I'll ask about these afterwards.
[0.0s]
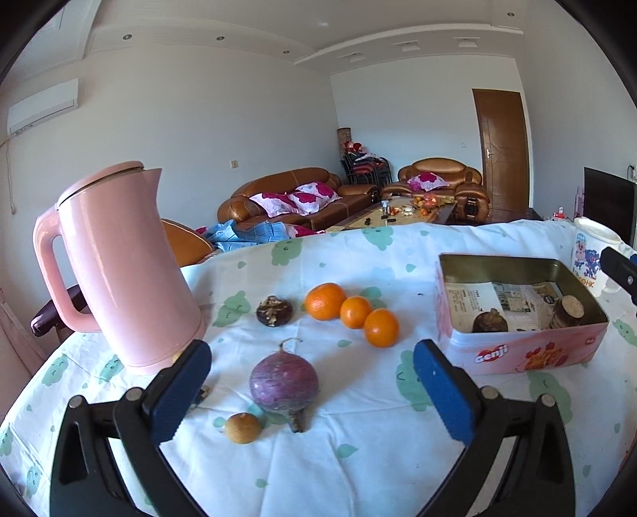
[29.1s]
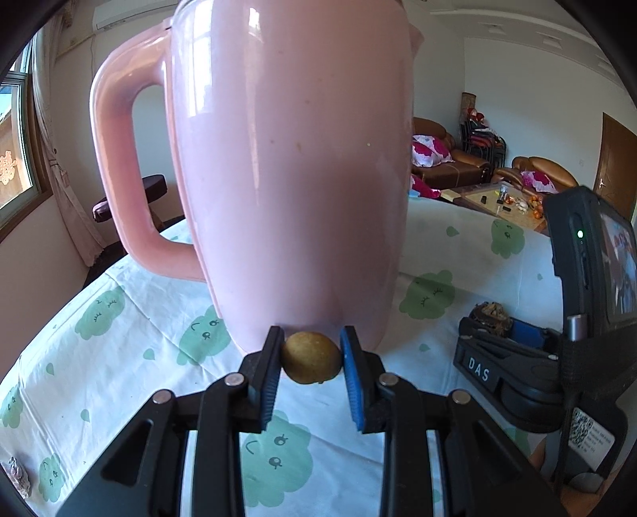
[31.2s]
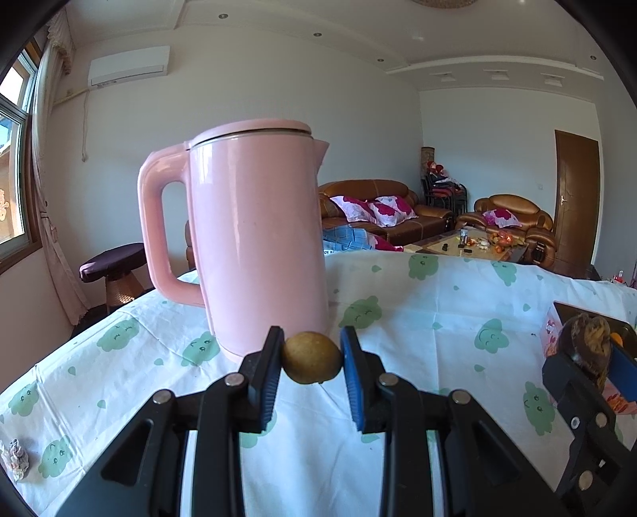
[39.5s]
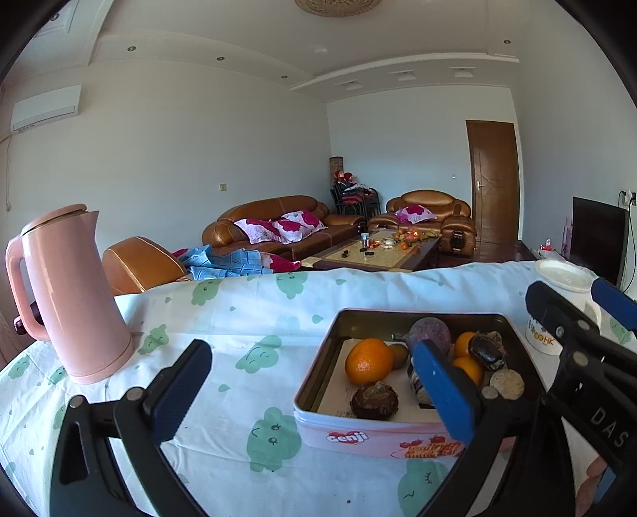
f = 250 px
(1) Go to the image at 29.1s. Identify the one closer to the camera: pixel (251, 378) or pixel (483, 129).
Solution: pixel (251, 378)
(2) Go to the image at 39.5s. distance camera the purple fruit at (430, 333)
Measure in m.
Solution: 0.21 metres
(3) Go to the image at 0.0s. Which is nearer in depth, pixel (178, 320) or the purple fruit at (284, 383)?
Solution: the purple fruit at (284, 383)
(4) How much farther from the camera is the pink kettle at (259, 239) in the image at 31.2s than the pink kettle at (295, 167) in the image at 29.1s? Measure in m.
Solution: 0.11 metres
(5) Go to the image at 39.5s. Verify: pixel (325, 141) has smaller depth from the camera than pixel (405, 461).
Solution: no
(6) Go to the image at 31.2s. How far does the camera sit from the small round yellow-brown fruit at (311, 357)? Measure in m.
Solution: 0.10 metres
